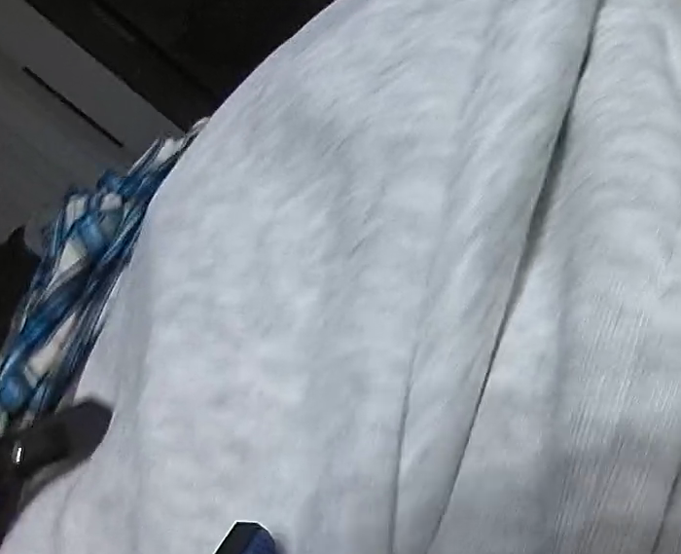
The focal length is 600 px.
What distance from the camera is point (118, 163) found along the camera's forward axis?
2916mm

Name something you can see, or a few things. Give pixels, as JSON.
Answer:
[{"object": "sweatshirt", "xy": [454, 240]}]

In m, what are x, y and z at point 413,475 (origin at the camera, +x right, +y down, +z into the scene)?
(0.011, 0.032, 0.092)

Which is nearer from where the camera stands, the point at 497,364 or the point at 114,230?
the point at 497,364

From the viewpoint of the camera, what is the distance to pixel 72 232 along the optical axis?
1.481ft

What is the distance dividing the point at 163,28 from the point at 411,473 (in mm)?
2432

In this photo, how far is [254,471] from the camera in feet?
0.40

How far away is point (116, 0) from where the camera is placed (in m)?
2.11

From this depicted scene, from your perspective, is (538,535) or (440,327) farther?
(440,327)

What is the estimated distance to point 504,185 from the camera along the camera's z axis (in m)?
0.10

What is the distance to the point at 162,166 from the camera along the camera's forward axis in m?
0.48

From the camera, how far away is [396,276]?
0.369 ft

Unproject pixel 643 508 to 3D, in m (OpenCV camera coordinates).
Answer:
(0.043, 0.033, 0.073)

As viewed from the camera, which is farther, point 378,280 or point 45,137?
point 45,137

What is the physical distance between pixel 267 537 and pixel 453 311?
5.5 cm

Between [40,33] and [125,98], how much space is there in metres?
0.56

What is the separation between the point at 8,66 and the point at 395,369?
324.9 centimetres

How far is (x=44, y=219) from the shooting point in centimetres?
200.5
